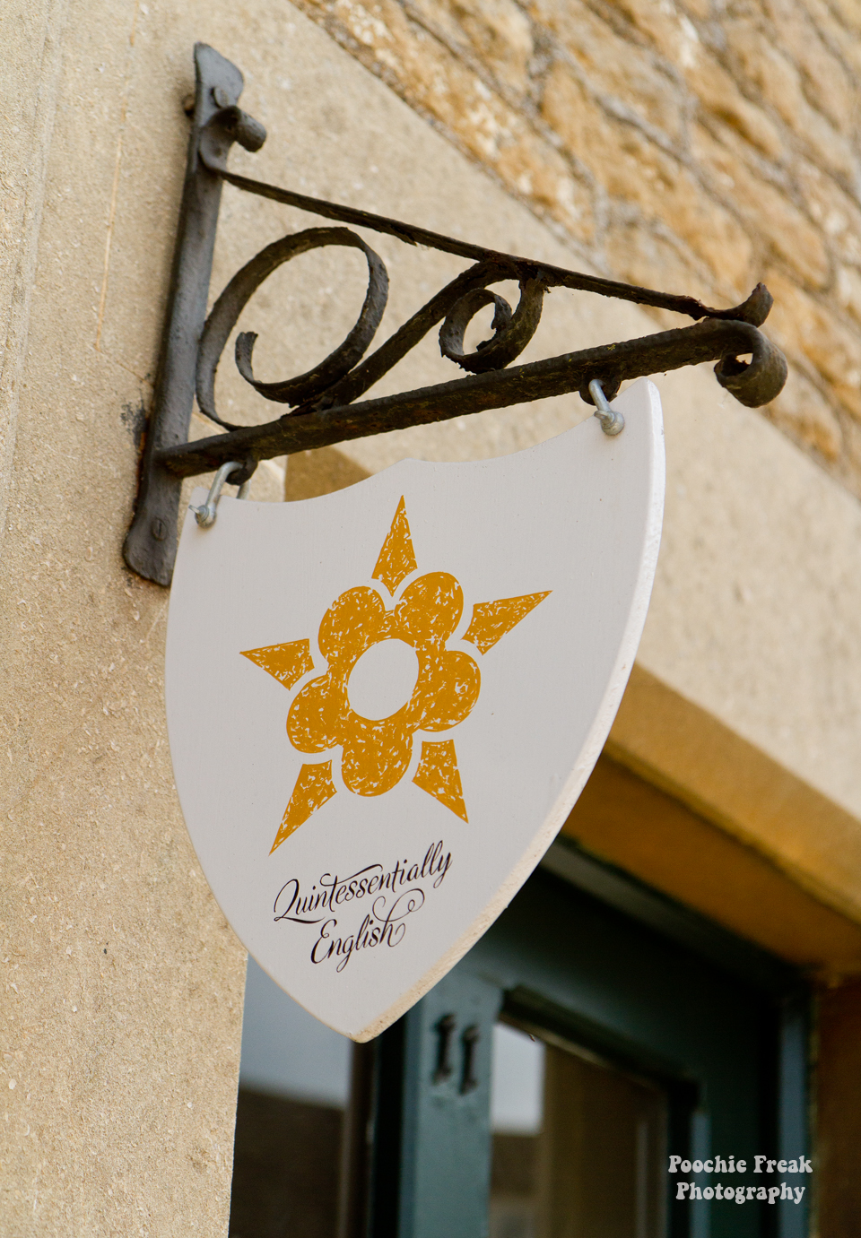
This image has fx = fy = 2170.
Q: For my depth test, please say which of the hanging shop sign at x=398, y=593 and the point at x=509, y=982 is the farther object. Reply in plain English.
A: Looks like the point at x=509, y=982.
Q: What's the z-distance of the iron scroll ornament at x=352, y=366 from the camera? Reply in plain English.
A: Approximately 2.0 meters.
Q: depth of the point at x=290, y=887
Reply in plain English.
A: 1.7 meters.
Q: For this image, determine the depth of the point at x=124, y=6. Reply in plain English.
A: Around 2.2 meters.
